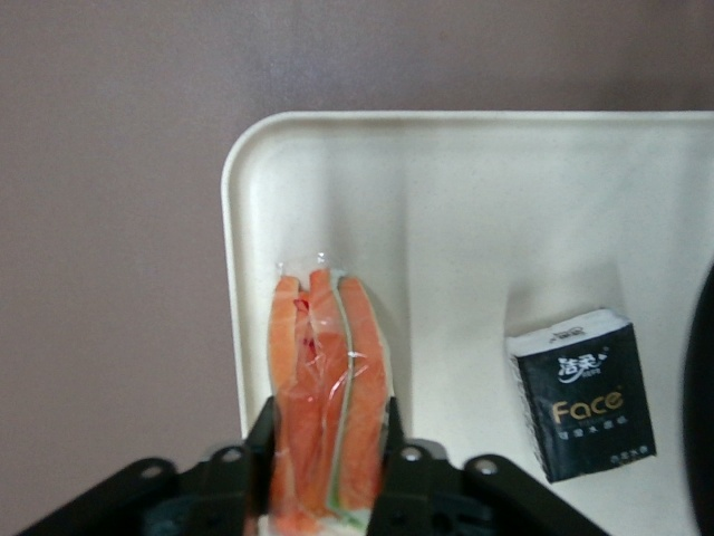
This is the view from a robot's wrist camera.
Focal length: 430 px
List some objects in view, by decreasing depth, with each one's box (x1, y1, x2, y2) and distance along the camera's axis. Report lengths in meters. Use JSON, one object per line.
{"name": "white plastic tray", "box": [222, 112, 714, 536], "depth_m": 0.203}
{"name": "black tissue pack", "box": [506, 309, 656, 482], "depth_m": 0.190}

